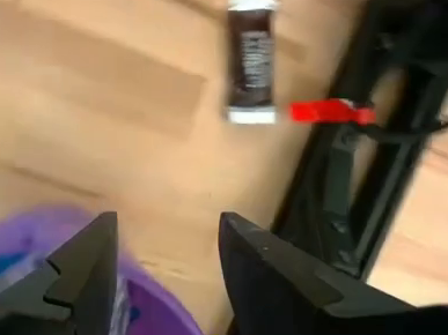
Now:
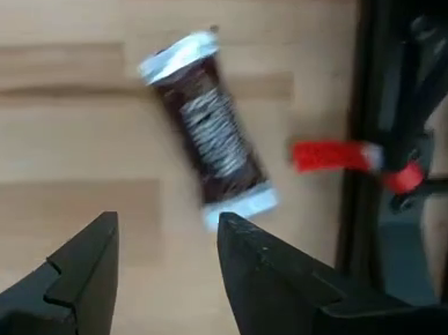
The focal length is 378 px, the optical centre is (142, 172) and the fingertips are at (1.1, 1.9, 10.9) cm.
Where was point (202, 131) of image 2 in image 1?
[249, 53]
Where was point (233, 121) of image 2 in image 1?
[269, 56]
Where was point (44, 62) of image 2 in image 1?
out of view
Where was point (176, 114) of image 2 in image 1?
[236, 36]
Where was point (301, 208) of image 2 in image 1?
[286, 132]
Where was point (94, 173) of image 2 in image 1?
[165, 57]
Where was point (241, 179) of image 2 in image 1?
[257, 98]
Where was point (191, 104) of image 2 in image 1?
[249, 33]
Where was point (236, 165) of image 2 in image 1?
[260, 84]
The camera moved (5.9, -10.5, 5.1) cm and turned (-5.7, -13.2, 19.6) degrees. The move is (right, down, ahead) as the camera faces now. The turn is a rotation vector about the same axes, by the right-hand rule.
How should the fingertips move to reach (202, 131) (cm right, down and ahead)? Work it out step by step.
In image 1: (249, 53)
Lens distortion: small
Corrected for the turn = (249, 53) rotated by (5.7, 13.2, -19.6) degrees = (295, -51)
Shift in y = -51 - 131 = -182 px
Pixels from centre = -51 - 172 = -223 px
Depth = (focal length * move down - pixels from centre * move ahead) / shift = (378 * (-10.5) - (-223) * 5.1) / (-182) = (-3969 - (-1137.3)) / (-182) = -2831.7 / (-182) = 15.6 cm
Right of the camera = (x - centre x) * depth / focal length = (202 - 142) * 15.6 / 378 = 2.5 cm
Down from the camera = (y - centre y) * depth / focal length = (131 - 172) * 15.6 / 378 = -1.7 cm
From the fingertips = (right, down, depth) - fingertips = (2.5, -1.7, 15.6) - (1.1, 1.9, 10.9) = (1.4, -3.6, 4.7) cm
Between the fingers? no
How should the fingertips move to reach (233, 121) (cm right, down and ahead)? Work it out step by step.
In image 1: (269, 56)
Lens distortion: small
Corrected for the turn = (269, 56) rotated by (5.7, 13.2, -19.6) degrees = (320, -58)
Shift in y = -58 - 121 = -179 px
Pixels from centre = -58 - 172 = -230 px
Depth = (focal length * move down - pixels from centre * move ahead) / shift = (378 * (-10.5) - (-230) * 5.1) / (-179) = (-3969 - (-1173)) / (-179) = -2796 / (-179) = 15.6 cm
Right of the camera = (x - centre x) * depth / focal length = (233 - 142) * 15.6 / 378 = 3.8 cm
Down from the camera = (y - centre y) * depth / focal length = (121 - 172) * 15.6 / 378 = -2.1 cm
From the fingertips = (right, down, depth) - fingertips = (3.8, -2.1, 15.6) - (1.1, 1.9, 10.9) = (2.7, -4.0, 4.7) cm
Between the fingers? no
